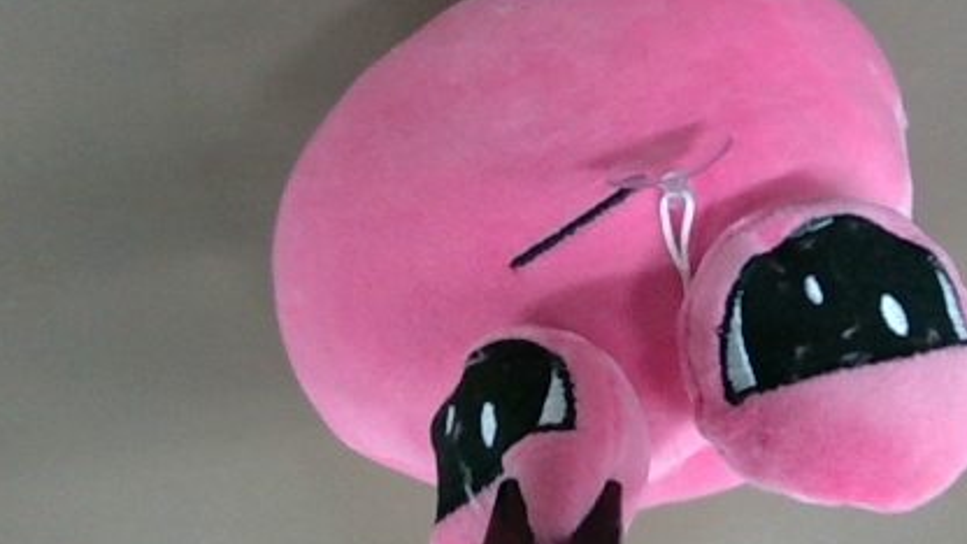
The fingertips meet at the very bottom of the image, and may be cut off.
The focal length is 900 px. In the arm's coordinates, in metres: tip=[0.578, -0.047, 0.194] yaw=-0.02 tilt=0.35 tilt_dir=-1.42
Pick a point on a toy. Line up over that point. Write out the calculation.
Toy: at (600, 242)
Going straight down, the gripper lands at: (551, 128)
Offset right in the image ≈ 0.012 m
Offset up in the image ≈ 0.024 m, ignoring height (the point only appears below the landing spot because of the viewpoint)
Image right, in the arm's axes = (cos(yaw), sin(yaw)) = (cos(-0.02), sin(-0.02)) = (1.000, -0.020)
Image up, in the arm's axes = (-sin(yaw), cos(yaw)) = (0.020, 1.000)
Move = offset right × image right + offset up × image up = 0.012 × (1.000, -0.020) + 0.024 × (0.020, 1.000) = (0.012, 0.024) m
Target = tip + move = (0.578, -0.047) + (0.012, 0.024) = (0.590, -0.023) m
Length of the move = √(0.012² + 0.024²) = 0.027 m
Already lined up (within 0.02 m)? 0.027 ≥ 0.02, so no
